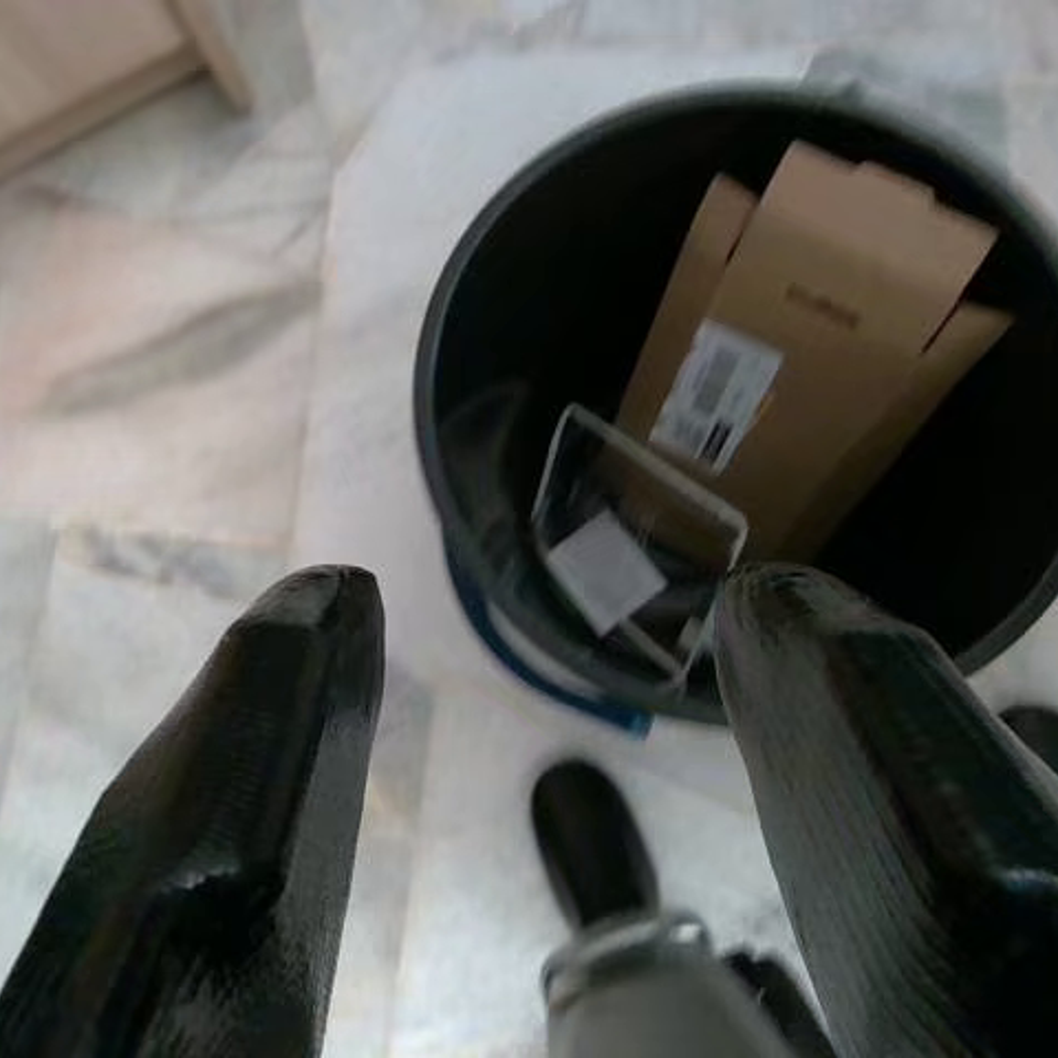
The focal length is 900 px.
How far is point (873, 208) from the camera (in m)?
0.420
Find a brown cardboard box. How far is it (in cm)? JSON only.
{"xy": [814, 331], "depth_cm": 46.6}
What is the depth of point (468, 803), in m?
0.641
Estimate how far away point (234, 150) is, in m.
0.784
